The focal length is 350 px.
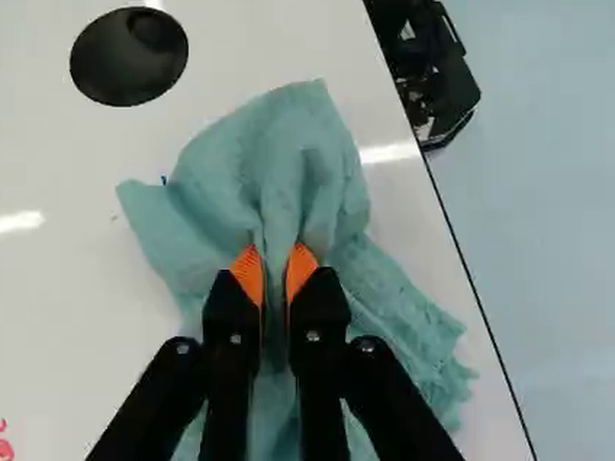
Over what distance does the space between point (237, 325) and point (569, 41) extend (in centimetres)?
158.5

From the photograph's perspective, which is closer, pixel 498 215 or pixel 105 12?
pixel 105 12

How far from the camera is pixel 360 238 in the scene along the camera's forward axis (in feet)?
0.68

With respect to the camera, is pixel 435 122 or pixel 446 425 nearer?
pixel 446 425

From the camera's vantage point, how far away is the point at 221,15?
25.3 cm

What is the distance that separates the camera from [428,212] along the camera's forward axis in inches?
9.19

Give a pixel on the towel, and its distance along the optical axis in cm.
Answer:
(273, 157), 15.6 cm

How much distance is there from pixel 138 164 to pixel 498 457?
0.900 ft

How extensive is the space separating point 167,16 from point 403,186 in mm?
220

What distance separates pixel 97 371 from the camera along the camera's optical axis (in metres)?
0.20

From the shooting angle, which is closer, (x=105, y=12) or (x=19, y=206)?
(x=19, y=206)

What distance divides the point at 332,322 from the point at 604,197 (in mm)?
1312

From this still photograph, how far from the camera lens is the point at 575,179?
1.11 metres

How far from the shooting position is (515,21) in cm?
121.9

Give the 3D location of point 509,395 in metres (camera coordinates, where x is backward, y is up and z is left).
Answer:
(-0.216, -0.092, -0.113)

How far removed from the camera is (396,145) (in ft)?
0.79

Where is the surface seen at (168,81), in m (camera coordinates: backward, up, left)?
(-0.237, 0.109, 0.102)

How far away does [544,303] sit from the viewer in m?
1.03
